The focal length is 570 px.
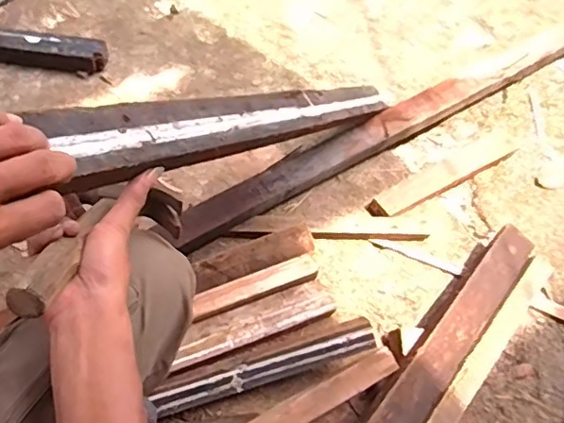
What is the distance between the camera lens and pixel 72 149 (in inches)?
14.31

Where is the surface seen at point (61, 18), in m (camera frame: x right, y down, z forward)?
(-0.493, -0.429, 1.243)

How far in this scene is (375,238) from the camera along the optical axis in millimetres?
1074

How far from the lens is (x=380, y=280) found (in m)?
1.054

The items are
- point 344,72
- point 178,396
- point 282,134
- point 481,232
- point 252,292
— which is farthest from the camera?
point 344,72

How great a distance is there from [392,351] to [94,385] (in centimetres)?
65.8

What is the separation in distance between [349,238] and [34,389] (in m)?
0.724

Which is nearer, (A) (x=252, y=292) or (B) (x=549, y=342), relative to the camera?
(A) (x=252, y=292)

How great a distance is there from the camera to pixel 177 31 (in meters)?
1.282

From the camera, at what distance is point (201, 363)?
33.86 inches

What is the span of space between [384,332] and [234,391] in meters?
0.286

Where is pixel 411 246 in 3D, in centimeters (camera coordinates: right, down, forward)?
(22.8, 6.9, 109.4)

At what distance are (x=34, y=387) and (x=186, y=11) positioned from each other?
1.078 metres

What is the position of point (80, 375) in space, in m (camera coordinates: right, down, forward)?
(-0.137, 0.112, 0.361)

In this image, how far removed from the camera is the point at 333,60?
4.254ft

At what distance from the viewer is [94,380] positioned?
360mm

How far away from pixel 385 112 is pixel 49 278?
92.3cm

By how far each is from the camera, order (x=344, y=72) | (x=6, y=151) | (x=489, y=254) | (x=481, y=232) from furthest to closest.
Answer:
(x=344, y=72) → (x=481, y=232) → (x=489, y=254) → (x=6, y=151)

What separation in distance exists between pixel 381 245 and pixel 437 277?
0.367ft

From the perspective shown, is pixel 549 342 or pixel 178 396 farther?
pixel 549 342

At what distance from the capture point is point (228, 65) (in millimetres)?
1254

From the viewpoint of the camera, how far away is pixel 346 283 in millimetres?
1031

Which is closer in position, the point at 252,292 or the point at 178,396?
the point at 178,396
